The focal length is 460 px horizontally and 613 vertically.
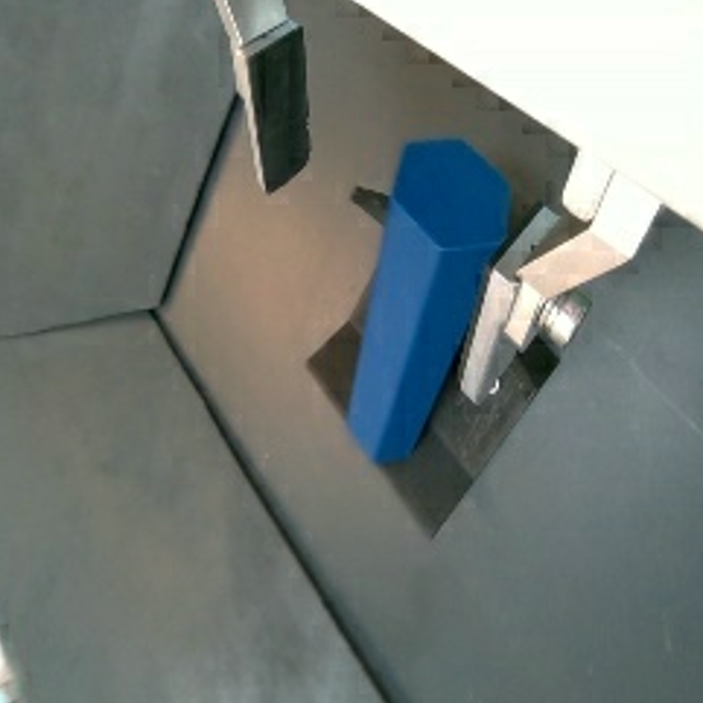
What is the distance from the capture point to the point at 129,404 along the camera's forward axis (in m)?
0.42

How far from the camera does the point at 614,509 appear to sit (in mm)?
257

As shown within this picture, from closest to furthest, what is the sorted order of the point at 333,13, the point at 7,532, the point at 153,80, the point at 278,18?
the point at 278,18
the point at 333,13
the point at 153,80
the point at 7,532

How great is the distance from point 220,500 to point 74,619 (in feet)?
0.42

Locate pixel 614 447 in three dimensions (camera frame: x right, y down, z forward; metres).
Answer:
(0.148, 0.041, 0.255)

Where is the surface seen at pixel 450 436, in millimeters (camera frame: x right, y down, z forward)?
(65, 41, 297)

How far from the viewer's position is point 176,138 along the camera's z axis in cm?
37.9

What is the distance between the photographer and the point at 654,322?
23.9cm

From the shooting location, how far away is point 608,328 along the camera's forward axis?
0.823 ft

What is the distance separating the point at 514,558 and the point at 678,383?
122 mm

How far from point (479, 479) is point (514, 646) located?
0.08 m

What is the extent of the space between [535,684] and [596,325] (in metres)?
0.17

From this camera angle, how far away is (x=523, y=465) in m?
0.28

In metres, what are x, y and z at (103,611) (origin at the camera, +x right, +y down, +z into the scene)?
(-0.197, 0.155, 0.361)

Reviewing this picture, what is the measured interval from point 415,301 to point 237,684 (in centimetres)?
28.1

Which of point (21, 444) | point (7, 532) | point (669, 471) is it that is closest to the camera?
point (669, 471)

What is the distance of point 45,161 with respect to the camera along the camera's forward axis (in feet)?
1.24

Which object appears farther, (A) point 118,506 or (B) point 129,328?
(B) point 129,328

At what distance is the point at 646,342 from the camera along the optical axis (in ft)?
0.80

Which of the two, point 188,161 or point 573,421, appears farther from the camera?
point 188,161

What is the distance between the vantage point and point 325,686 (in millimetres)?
342

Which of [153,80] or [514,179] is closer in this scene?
[514,179]

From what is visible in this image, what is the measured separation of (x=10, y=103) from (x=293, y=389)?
28.4 cm
